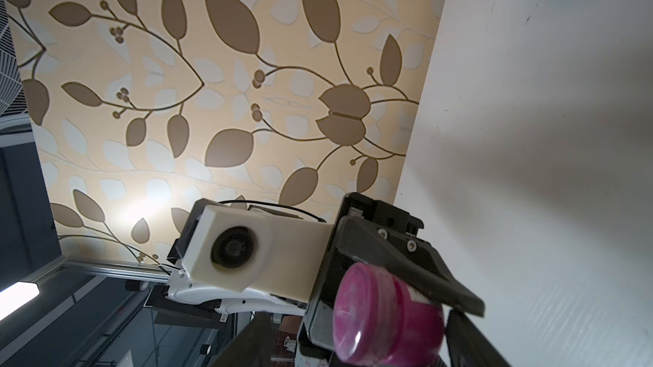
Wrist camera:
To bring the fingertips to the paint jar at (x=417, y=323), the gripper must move 2.3 cm to the right, 0.5 cm up and 0.1 cm back.
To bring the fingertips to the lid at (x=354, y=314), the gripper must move 0.0 cm to the left, 0.4 cm up and 0.2 cm forward.
